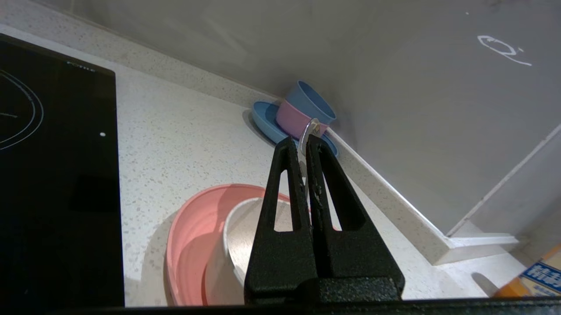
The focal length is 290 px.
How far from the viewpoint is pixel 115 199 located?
22.9 cm

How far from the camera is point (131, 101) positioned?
1.252 feet

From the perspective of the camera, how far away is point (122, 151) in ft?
0.952

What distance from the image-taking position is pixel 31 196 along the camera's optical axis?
7.54 inches

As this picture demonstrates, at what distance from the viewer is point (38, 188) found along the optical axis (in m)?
0.199

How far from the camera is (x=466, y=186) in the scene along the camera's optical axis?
0.410 meters

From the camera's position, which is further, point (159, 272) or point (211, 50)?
point (211, 50)

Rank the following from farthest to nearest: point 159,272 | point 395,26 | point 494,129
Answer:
point 395,26, point 494,129, point 159,272

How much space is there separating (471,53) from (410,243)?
0.313 meters

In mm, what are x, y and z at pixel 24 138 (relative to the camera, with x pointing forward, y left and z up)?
(229, 203, 18)

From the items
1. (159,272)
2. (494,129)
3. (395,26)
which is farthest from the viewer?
(395,26)

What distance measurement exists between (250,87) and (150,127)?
29.7 centimetres

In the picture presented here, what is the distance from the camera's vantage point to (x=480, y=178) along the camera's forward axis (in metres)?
0.396

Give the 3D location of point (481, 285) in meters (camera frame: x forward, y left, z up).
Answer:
(0.473, -0.341, -0.209)

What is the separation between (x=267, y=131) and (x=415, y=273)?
1.050 feet

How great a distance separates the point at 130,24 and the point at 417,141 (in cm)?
50.8

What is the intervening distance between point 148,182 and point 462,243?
476 mm

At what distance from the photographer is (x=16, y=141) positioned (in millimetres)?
223

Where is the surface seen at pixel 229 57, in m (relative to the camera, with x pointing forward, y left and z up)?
(0.556, 0.095, 0.203)

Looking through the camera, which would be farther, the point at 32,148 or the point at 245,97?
the point at 245,97

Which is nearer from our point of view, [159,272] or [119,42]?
[159,272]

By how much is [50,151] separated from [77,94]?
120 mm

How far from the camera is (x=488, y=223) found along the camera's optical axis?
486mm
